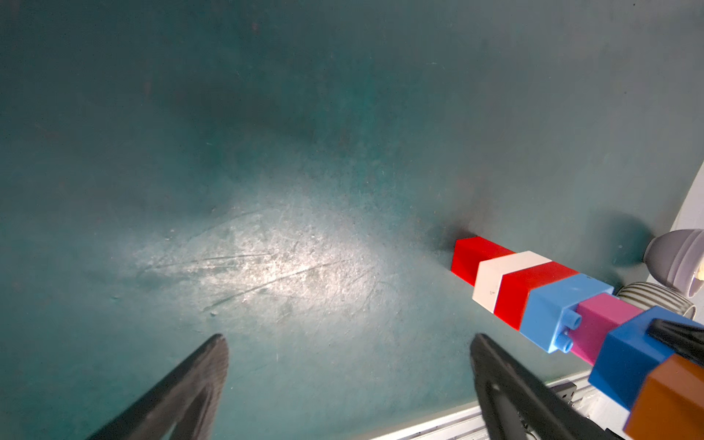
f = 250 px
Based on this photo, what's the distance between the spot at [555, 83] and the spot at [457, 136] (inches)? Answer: 4.9
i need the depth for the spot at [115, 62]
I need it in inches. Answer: 4.2
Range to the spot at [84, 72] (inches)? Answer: 4.1
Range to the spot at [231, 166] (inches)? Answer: 5.3
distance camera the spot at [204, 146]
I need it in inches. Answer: 5.0
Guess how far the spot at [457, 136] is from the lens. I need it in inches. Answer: 7.7
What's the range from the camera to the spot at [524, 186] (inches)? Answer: 9.8
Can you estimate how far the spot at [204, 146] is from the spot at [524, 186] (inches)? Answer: 11.0
